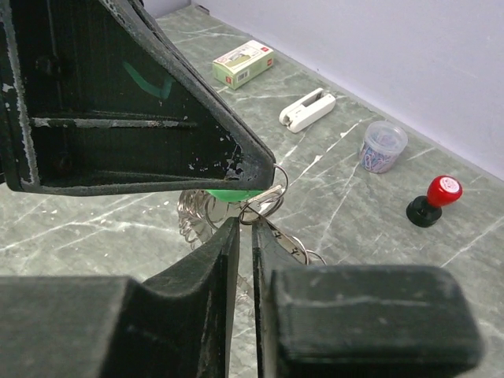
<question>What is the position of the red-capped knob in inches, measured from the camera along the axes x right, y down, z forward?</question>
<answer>(8.9, 0.1, 14.6)</answer>
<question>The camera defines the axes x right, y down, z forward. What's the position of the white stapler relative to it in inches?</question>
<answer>(2.7, -4.6, 19.6)</answer>
